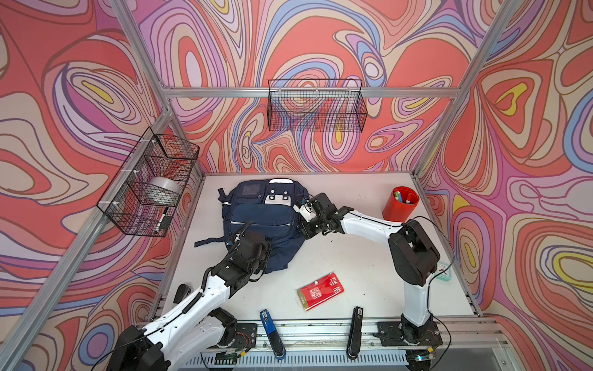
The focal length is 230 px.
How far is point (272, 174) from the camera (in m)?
1.277
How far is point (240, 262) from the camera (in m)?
0.619
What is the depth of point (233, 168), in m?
1.251
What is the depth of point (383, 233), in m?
0.559
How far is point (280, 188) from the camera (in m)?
1.064
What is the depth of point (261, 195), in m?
1.001
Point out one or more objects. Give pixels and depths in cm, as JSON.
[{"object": "black stapler", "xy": [357, 318], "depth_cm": 75.0}, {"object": "blue stapler", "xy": [264, 316], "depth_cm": 75.2}]
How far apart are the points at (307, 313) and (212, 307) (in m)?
0.392
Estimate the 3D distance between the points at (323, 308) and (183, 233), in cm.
71.0
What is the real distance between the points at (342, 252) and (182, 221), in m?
0.763
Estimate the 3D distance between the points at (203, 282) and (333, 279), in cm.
50.1
